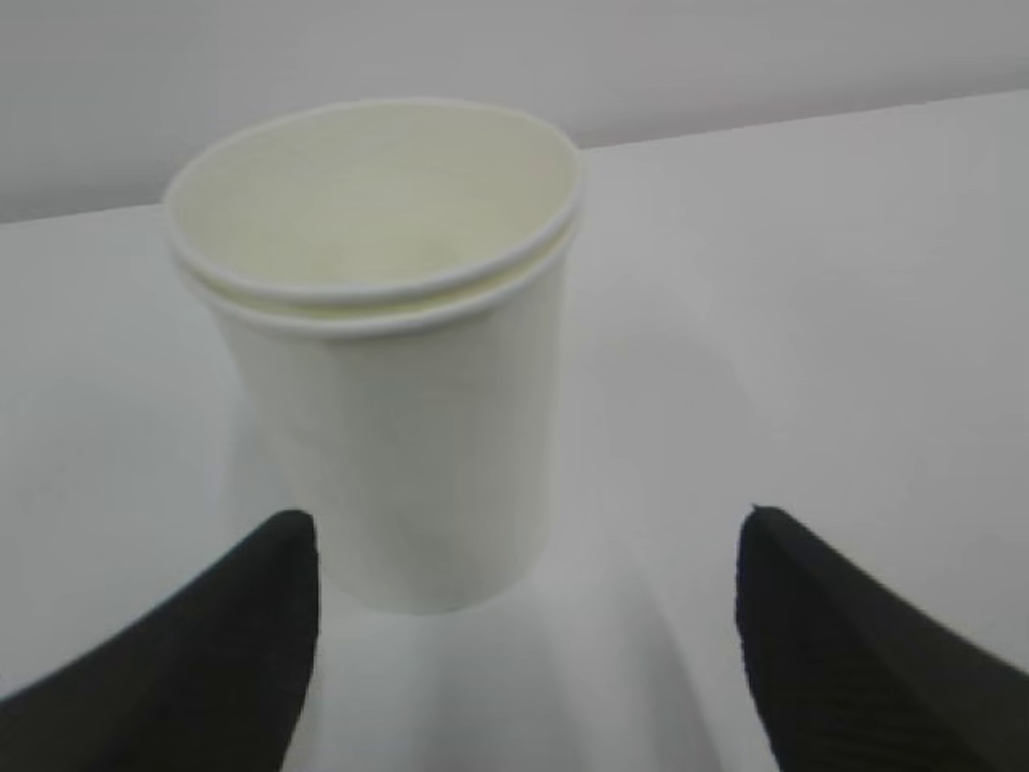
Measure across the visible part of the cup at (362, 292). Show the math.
Real size ≈ 9.9 cm
Edge pixels: (330, 575), (384, 99)
Size in pixels = √((384 - 330)² + (575 - 99)²) = 479 px
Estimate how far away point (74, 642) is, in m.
0.162
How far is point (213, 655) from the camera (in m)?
0.081
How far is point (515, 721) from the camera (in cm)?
14.5
